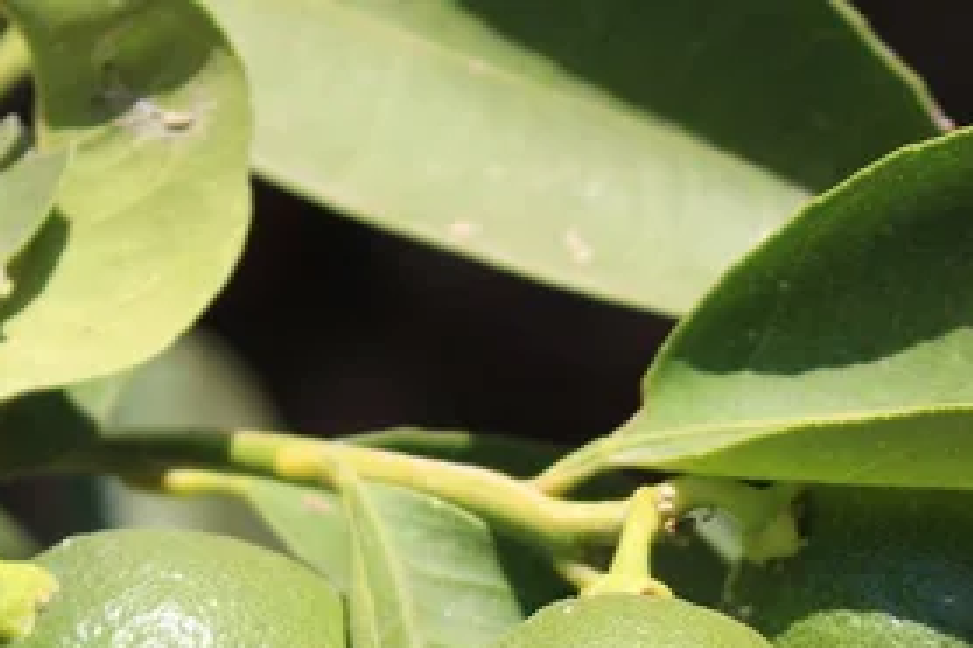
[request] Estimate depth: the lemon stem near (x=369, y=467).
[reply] 37.6 centimetres
